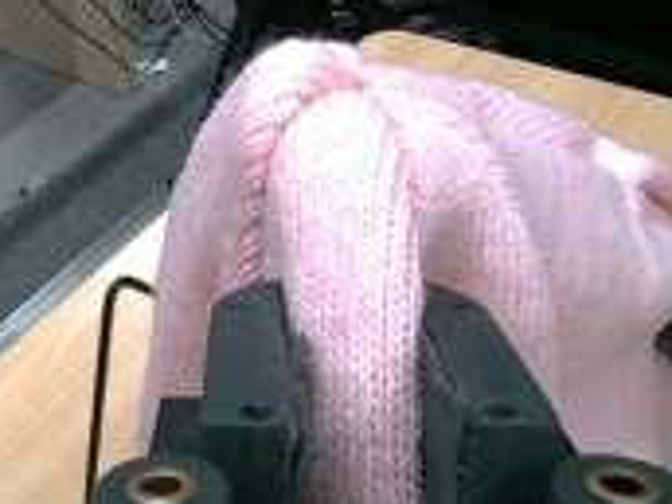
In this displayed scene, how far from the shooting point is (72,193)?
4.941 feet

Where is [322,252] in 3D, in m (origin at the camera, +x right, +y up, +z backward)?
(-0.002, 0.000, -0.098)

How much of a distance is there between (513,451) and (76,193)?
1.515m

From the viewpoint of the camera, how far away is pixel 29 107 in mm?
1720

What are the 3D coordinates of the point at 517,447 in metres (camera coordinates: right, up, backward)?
(0.016, -0.018, -0.077)

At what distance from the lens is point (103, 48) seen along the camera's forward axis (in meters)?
1.665

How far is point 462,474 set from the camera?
7.8 cm

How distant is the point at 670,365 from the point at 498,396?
14.2 centimetres

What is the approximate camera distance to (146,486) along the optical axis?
69 millimetres

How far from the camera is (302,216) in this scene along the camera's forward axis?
3.96 inches

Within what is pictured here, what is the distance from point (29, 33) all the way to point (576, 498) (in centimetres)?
189.6

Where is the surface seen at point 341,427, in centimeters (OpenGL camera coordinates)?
(0.0, -1.9, -9.0)

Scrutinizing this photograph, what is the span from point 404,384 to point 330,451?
1.1 cm

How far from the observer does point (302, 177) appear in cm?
10.3

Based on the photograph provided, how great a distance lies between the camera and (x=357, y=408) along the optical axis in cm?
9.0

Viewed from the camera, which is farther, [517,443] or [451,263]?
[451,263]

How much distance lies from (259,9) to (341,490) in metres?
1.448

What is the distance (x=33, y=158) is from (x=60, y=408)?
1270 millimetres

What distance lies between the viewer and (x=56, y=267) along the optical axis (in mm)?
1372
